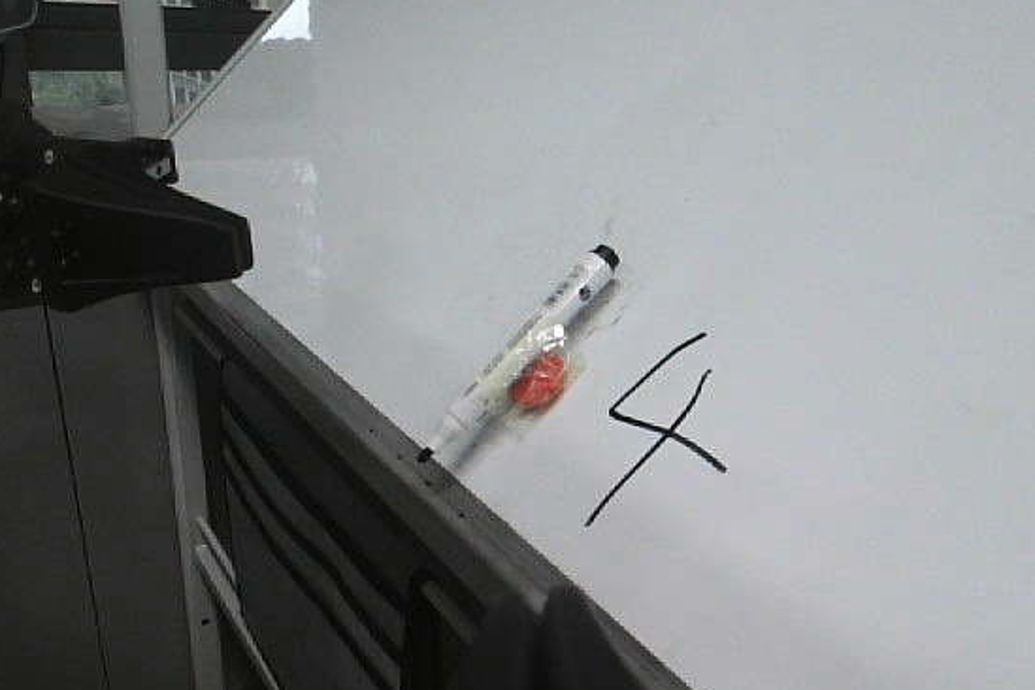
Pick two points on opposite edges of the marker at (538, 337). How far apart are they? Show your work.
Physical size ≈ 12.2 cm
Opposite edges: (441, 448), (613, 252)
Size in the image = sqrt((613 - 441)^2 + (448 - 252)^2) = 261 px
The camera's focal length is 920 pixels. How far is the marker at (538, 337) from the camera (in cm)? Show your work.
Depth = focal length * physical size / size in the image = 920 * 12.2 / 261 = 43.0 cm
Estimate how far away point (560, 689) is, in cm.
8.8
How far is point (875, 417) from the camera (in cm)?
32.2
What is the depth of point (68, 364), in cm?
102.0
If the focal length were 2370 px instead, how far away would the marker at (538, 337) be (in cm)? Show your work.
Depth = focal length * physical size / size in the image = 2370 * 12.2 / 261 = 110.8 cm
